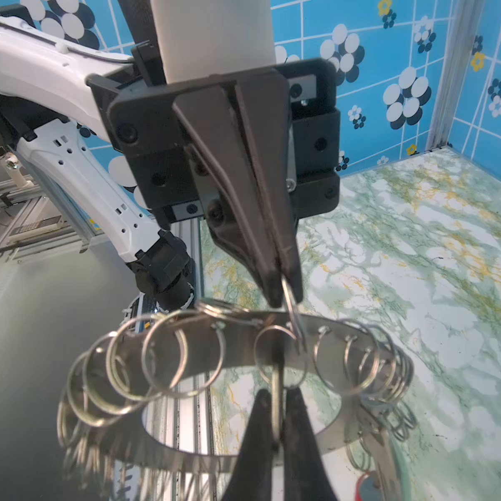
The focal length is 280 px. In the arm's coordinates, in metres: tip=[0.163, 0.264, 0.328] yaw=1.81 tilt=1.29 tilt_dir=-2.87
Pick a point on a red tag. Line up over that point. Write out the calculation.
Red tag: at (360, 483)
Spot straight below the gripper: below the image
Offset right in the image ≈ 0.067 m
Offset up in the image ≈ 0.025 m
Image right, in the arm's axes = (cos(yaw), sin(yaw)) = (cos(1.81), sin(1.81)) = (-0.237, 0.972)
Image up, in the arm's axes = (-sin(yaw), cos(yaw)) = (-0.972, -0.237)
Move = offset right × image right + offset up × image up = 0.067 × (-0.237, 0.972) + 0.025 × (-0.972, -0.237) = (-0.040, 0.059) m
Target = tip + move = (0.163, 0.264) + (-0.040, 0.059) = (0.123, 0.323) m
Distance to move = √((-0.040)² + 0.059²) = 0.071 m
Lined up already (within 0.02 m)? 0.071 ≥ 0.02, so no
